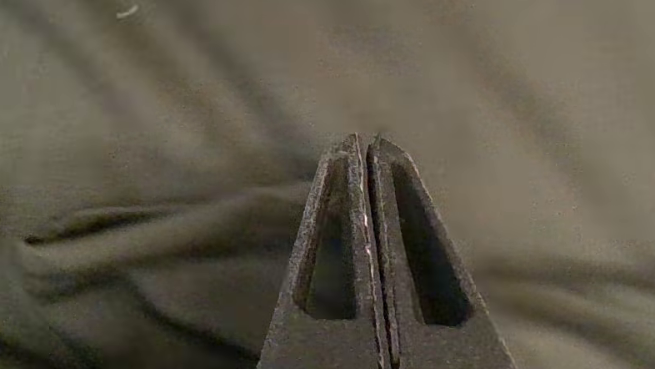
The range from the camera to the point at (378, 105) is 177mm.
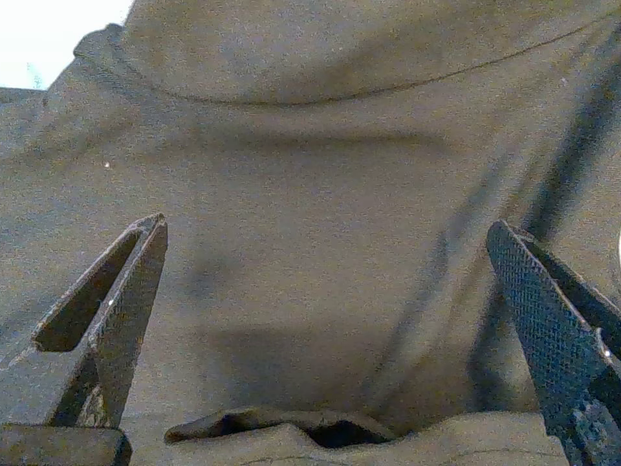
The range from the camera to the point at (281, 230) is 187mm.
